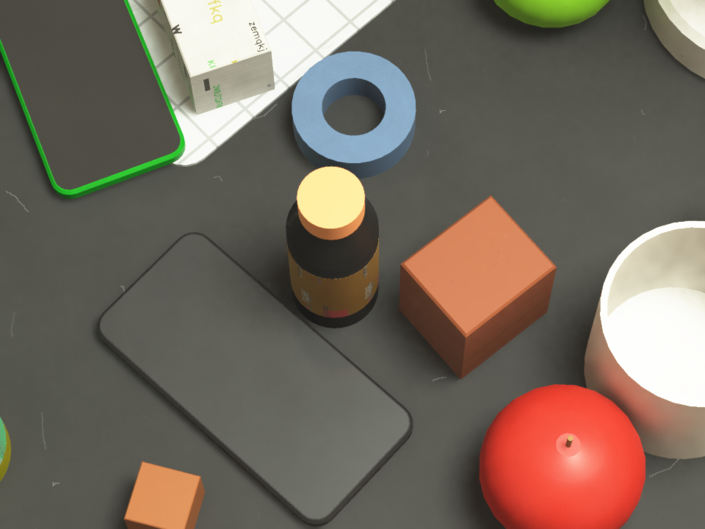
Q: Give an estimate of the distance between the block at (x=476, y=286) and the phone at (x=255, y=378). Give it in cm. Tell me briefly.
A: About 11.9 centimetres.
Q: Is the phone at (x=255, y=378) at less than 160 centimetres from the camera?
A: Yep
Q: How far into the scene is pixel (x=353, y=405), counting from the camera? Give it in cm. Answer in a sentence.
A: It's about 100.7 centimetres away.
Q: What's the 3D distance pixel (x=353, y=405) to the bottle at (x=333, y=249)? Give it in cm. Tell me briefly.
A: ~9.4 centimetres
